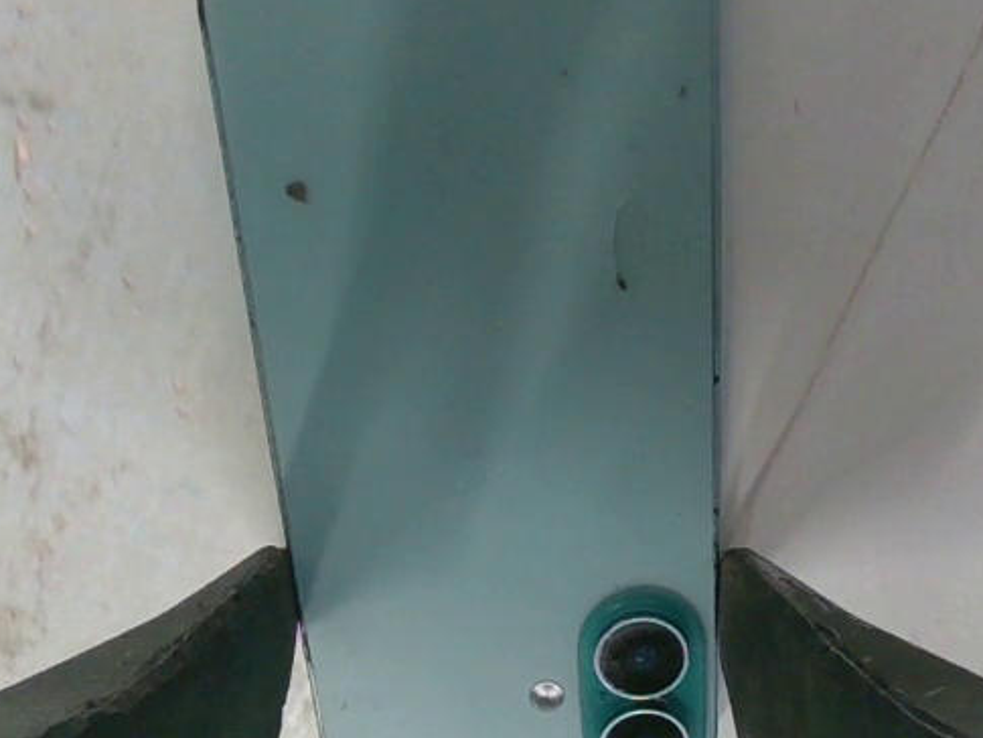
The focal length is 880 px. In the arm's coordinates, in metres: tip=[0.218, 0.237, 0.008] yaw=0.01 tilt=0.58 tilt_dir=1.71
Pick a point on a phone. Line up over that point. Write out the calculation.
Phone: pixel (469, 120)
Going straight down, the gripper lands at: (505, 570)
Gap right in the image ≈ -0.004 m
Gap up in the image ≈ 0.071 m
Image right, in the arm's axes = (cos(yaw), sin(yaw)) = (cos(0.01), sin(0.01)) = (1.000, 0.010)
Image up, in the arm's axes = (-sin(yaw), cos(yaw)) = (-0.010, 1.000)
Move = gap right * image right + gap up * image up = -0.004 * (1.000, 0.010) + 0.071 * (-0.010, 1.000) = (-0.005, 0.071) m
Target = tip + move = (0.218, 0.237) + (-0.005, 0.071) = (0.213, 0.308) m
Distance to move = sqrt((-0.005)^2 + 0.071^2) = 0.071 m
Already lined up (within 0.02 m)? 0.071 >= 0.02, so no
